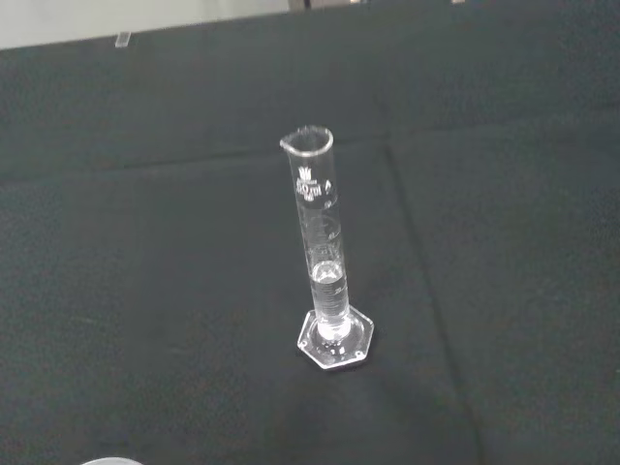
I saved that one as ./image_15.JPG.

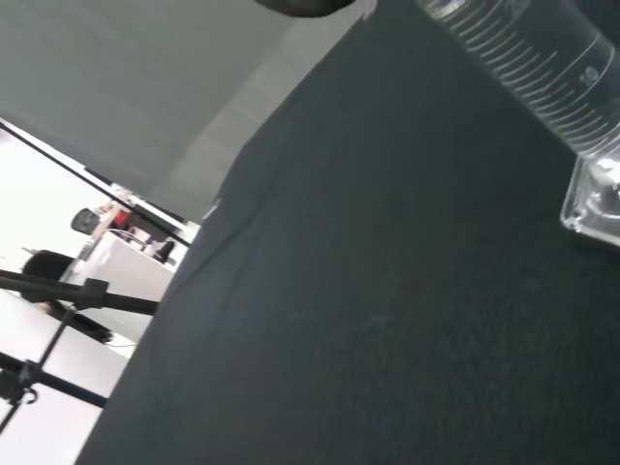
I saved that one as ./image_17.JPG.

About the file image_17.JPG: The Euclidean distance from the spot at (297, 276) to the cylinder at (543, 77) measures twenty-five centimetres.
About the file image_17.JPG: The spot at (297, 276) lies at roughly thirty-nine centimetres from the camera.
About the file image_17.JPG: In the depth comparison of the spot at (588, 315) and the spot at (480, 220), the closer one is the spot at (588, 315).
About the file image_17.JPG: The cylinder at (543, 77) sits sixteen centimetres from the camera.
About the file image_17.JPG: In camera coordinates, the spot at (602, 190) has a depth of eighteen centimetres.
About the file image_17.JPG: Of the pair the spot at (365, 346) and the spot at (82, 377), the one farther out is the spot at (82, 377).
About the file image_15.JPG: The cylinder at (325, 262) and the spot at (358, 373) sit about ten centimetres from each other.
